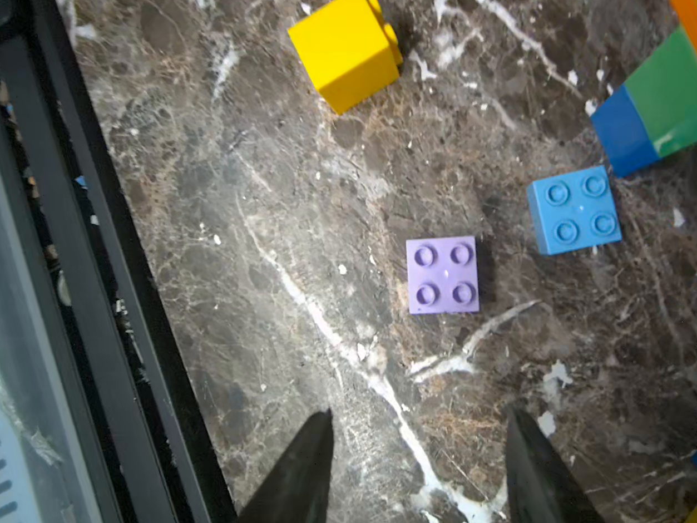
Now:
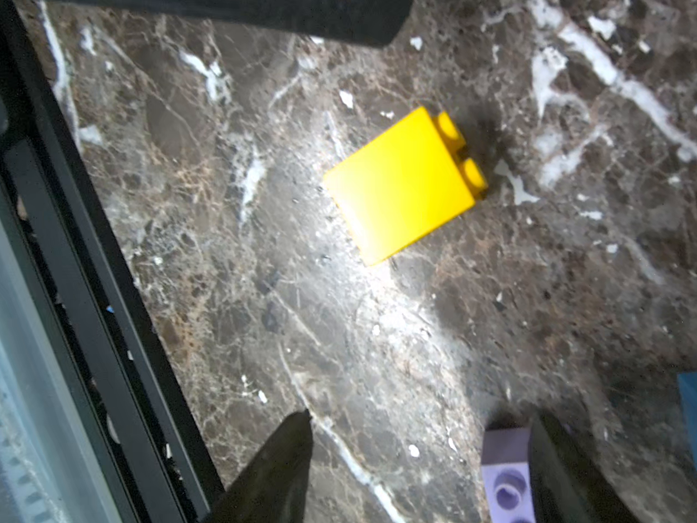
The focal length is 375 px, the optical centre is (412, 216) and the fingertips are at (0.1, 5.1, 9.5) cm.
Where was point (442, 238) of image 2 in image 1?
[370, 104]
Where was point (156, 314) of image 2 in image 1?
[126, 176]
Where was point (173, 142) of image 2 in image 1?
[162, 38]
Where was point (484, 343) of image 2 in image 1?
[399, 178]
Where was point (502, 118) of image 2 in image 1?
[414, 23]
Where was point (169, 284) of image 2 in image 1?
[142, 150]
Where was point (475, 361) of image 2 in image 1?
[392, 193]
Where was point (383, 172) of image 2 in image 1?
[329, 27]
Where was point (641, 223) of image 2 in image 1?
[501, 89]
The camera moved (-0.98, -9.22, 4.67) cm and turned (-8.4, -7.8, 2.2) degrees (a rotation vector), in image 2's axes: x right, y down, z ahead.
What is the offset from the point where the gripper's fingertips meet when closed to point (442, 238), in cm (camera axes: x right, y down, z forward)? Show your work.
In image 1: (370, 104)
Lens distortion: small
With the camera's turn undone = (370, 104) rotated by (8.4, 7.8, -2.2) degrees = (415, 43)
Shift in y = 43 - 238 = -195 px
Pixels from centre = 43 - 216 = -173 px
Depth = (focal length × move down - pixels from centre × move ahead) / shift = (375 × (-9.22) - (-173) × 4.67) / (-195) = (-3457.5 - (-807.91)) / (-195) = -2649.59 / (-195) = 13.6 cm
Right of the camera = (x - centre x) × depth / focal length = (442 - 412) × 13.6 / 375 = 1.1 cm
Down from the camera = (y - centre y) × depth / focal length = (238 - 216) × 13.6 / 375 = 0.8 cm
From the fingertips = (right, down, depth) - fingertips = (1.1, 0.8, 13.6) - (0.1, 5.1, 9.5) = (1.0, -4.3, 4.1) cm
Is that point where the fingertips would close? no
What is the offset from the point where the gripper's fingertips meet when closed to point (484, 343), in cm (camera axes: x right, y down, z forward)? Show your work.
In image 1: (399, 178)
Lens distortion: small
With the camera's turn undone = (399, 178) rotated by (8.4, 7.8, -2.2) degrees = (448, 120)
Shift in y = 120 - 343 = -223 px
Pixels from centre = 120 - 216 = -96 px
Depth = (focal length × move down - pixels from centre × move ahead) / shift = (375 × (-9.22) - (-96) × 4.67) / (-223) = (-3457.5 - (-448.32)) / (-223) = -3009.18 / (-223) = 13.5 cm
Right of the camera ≈ 2.6 cm
Down from the camera ≈ 4.3 cm
From the fingertips = (right, down, depth) - fingertips = (2.6, 4.3, 13.5) - (0.1, 5.1, 9.5) = (2.5, -0.8, 4.0) cm
Is that point where the fingertips would close? no
